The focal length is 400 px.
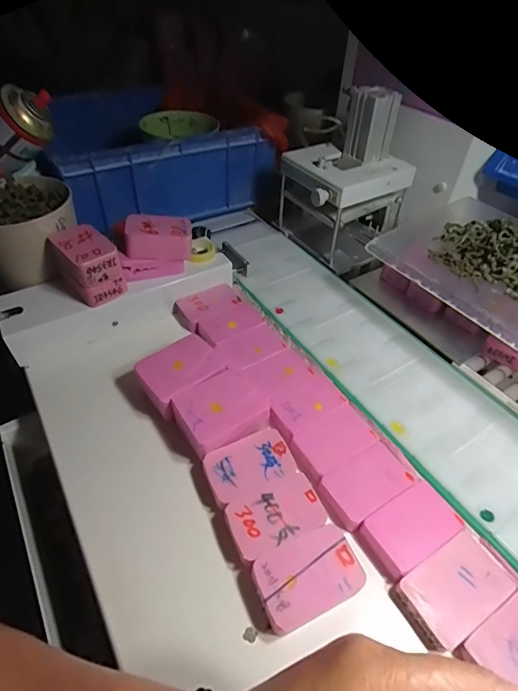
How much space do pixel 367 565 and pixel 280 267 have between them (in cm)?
36.6

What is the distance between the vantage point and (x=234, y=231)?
2.045ft

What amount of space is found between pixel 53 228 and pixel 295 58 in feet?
4.161

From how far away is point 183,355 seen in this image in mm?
384

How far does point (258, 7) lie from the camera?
1117mm

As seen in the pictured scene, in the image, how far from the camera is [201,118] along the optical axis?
644 mm

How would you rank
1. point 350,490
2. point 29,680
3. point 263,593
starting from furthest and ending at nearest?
1. point 350,490
2. point 263,593
3. point 29,680

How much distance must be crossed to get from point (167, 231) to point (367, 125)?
28.6 centimetres

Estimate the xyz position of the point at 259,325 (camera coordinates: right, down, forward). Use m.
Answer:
(0.000, -0.022, 0.450)

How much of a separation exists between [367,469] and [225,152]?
1.584ft

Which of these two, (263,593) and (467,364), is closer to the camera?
(263,593)

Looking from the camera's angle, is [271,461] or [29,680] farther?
[271,461]

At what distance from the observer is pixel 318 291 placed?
513mm

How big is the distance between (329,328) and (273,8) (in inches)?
46.86

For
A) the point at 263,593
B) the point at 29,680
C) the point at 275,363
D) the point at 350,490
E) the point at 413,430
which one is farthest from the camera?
the point at 275,363

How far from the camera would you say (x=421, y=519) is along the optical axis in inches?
12.05

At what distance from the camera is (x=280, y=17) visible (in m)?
1.202

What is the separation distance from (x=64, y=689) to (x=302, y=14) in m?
1.626

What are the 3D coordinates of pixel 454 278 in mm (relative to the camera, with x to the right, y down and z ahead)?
(186, -63, 382)

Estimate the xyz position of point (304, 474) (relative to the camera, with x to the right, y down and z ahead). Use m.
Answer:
(0.037, 0.105, 0.327)

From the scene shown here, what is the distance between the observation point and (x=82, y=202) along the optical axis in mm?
529

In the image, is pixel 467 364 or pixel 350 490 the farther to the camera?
pixel 467 364

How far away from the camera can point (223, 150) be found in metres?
0.584
